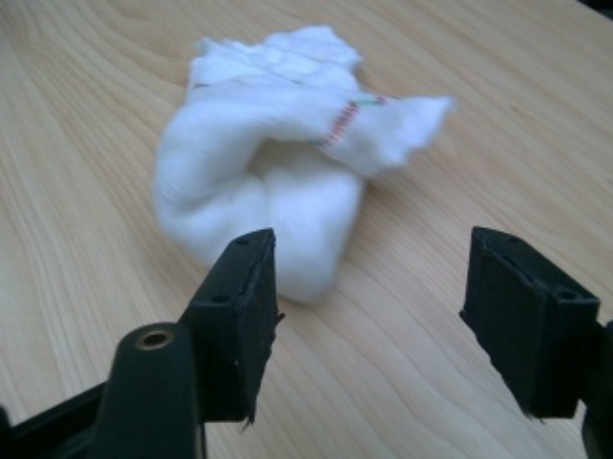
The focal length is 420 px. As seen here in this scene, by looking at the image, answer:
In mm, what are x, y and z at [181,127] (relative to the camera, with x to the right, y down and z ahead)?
(-45, -37, 156)

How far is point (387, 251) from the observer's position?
7.85 inches

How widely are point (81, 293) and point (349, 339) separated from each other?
0.372 ft

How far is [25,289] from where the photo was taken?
17.9cm

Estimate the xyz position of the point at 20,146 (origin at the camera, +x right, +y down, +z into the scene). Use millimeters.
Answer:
(-147, -43, 224)

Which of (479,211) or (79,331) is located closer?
(79,331)

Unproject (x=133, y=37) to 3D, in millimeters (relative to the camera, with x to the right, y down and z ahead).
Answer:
(-114, -128, 283)

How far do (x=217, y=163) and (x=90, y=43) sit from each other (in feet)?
0.609

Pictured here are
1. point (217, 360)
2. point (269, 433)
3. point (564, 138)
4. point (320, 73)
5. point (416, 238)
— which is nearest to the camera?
point (217, 360)

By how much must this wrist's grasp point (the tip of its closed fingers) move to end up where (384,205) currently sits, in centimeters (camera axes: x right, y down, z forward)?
(2.4, -1.9, 10.4)

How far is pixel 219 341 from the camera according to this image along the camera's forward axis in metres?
0.068

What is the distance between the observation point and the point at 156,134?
9.23 inches

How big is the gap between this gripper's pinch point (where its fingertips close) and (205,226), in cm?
7.7

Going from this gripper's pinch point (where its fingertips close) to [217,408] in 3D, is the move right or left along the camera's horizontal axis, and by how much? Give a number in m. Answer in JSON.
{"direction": "left", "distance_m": 0.032}

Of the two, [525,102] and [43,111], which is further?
[525,102]

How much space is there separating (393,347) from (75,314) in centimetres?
13.0

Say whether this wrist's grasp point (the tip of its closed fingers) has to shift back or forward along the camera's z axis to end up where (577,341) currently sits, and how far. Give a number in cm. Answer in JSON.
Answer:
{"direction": "back", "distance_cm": 4.6}

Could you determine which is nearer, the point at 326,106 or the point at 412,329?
the point at 326,106

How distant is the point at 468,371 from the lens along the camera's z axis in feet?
0.552

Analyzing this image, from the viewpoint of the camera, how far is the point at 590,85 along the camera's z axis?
29.0cm

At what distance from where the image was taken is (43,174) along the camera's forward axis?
214 millimetres

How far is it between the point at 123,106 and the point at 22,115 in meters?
0.051

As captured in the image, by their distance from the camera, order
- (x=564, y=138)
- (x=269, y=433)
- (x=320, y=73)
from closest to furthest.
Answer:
(x=269, y=433) → (x=320, y=73) → (x=564, y=138)

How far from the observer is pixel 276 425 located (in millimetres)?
154

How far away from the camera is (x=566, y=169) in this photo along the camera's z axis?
0.785 ft

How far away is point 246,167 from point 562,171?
191 millimetres

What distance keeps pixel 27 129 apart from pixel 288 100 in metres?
0.162
